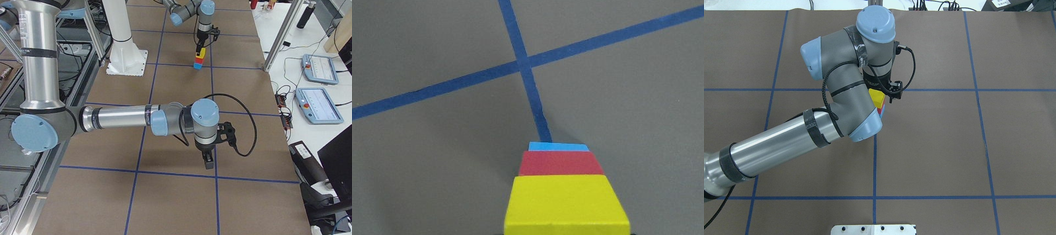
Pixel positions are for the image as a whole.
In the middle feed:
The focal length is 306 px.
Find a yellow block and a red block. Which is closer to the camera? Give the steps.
Yellow block: pixel (566, 203), depth ≈ 14.6 cm
Red block: pixel (559, 161), depth ≈ 19.9 cm
Comparison: 14.6 < 19.9
Closer to the camera: yellow block
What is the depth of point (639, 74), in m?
0.27
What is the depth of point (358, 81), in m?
0.27
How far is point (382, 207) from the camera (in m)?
0.27
